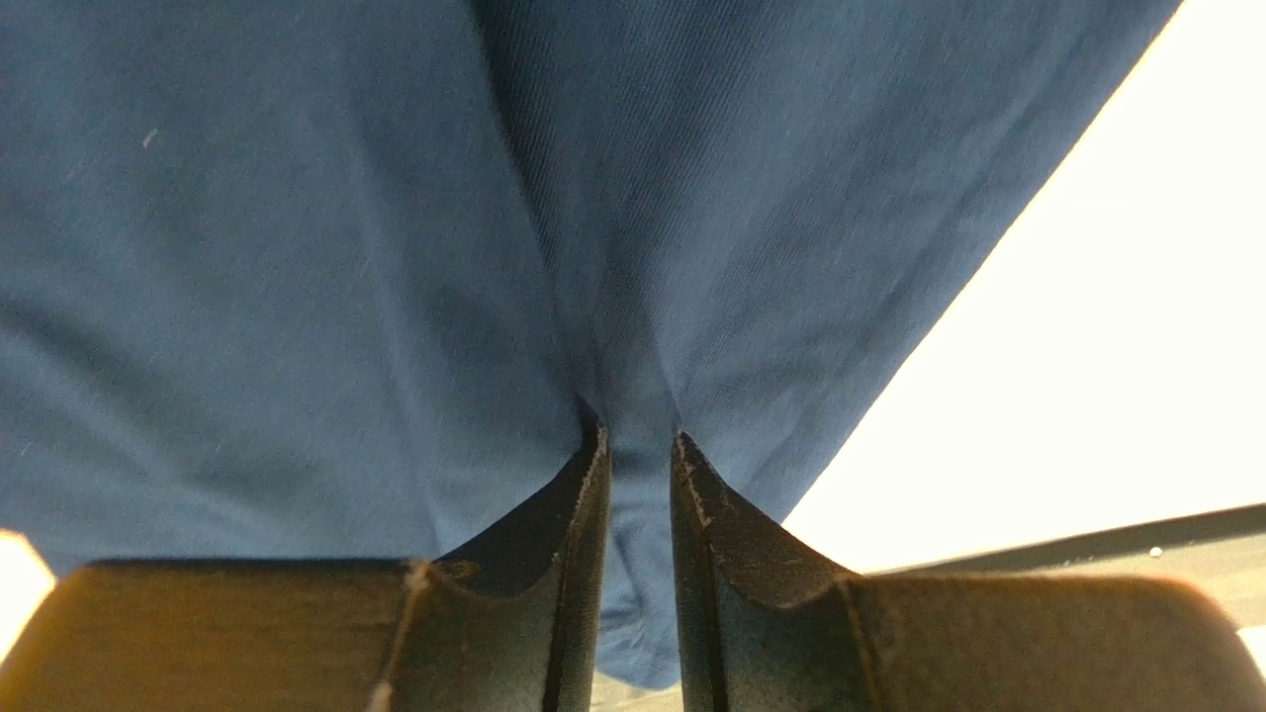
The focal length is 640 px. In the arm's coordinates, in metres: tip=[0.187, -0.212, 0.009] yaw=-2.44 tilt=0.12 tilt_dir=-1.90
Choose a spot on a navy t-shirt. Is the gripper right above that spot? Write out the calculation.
Navy t-shirt: at (298, 222)
Spot straight below the gripper: (638, 444)
Gap right in the picture ≈ -0.055 m
Gap up in the picture ≈ 0.062 m
Picture right, in the arm's axes = (cos(yaw), sin(yaw)) = (cos(-2.44), sin(-2.44)) = (-0.764, -0.645)
Picture up, in the arm's axes = (-sin(yaw), cos(yaw)) = (0.645, -0.764)
Move = gap right × picture right + gap up × picture up = -0.055 × (-0.764, -0.645) + 0.062 × (0.645, -0.764) = (0.082, -0.012) m
Target = tip + move = (0.187, -0.212) + (0.082, -0.012) = (0.269, -0.224) m
Length of the move = √(0.082² + (-0.012)²) = 0.083 m
Lined up (within 0.02 m)? 0.083 ≥ 0.02, so no
